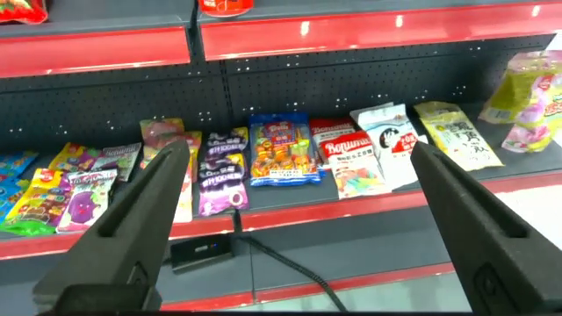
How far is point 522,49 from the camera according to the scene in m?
0.761

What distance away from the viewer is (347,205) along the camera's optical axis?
648mm

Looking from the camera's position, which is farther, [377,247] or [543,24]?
[377,247]

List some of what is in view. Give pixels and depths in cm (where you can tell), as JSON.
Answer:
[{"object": "black cable", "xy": [300, 269]}, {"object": "snack-bag shelf", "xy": [306, 197], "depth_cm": 64.1}, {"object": "small black box", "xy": [202, 250], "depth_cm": 92.9}]

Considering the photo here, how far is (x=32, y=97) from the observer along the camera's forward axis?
26.10 inches

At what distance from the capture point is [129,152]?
29.34 inches

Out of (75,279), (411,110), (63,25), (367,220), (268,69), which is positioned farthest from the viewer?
(367,220)

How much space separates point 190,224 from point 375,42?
48.9 cm

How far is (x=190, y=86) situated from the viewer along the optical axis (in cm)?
69.9

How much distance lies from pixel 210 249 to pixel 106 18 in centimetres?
75.0

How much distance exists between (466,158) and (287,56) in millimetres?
498

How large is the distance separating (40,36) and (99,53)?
59mm

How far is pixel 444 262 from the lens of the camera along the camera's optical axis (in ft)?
3.123

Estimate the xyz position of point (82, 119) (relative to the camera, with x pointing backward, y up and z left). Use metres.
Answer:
(-0.722, 0.111, 0.494)

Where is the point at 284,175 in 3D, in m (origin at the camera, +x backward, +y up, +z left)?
(-0.646, -0.028, -0.012)

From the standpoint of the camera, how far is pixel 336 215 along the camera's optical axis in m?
0.663

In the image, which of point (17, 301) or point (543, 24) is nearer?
point (543, 24)

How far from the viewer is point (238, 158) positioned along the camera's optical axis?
699 mm
